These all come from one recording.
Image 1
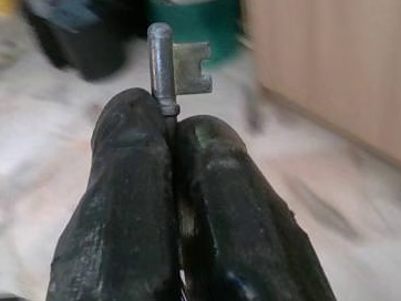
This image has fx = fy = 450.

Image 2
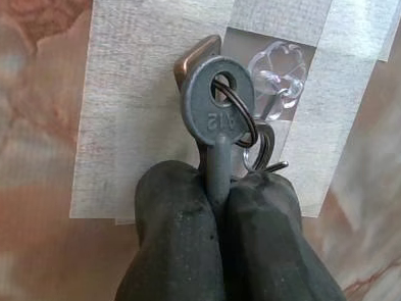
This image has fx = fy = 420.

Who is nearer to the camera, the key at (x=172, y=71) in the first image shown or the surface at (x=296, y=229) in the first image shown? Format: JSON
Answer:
{"estimate": "surface at (x=296, y=229) in the first image shown"}
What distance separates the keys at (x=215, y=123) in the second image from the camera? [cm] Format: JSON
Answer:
{"estimate_cm": 9.6}
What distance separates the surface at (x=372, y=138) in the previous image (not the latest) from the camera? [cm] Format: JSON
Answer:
{"estimate_cm": 112.2}
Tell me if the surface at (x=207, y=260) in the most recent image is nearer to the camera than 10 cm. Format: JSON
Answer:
{"estimate": true}
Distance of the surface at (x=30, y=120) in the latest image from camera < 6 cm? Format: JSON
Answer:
{"estimate": false}
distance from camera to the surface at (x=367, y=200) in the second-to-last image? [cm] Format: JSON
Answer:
{"estimate_cm": 112.9}
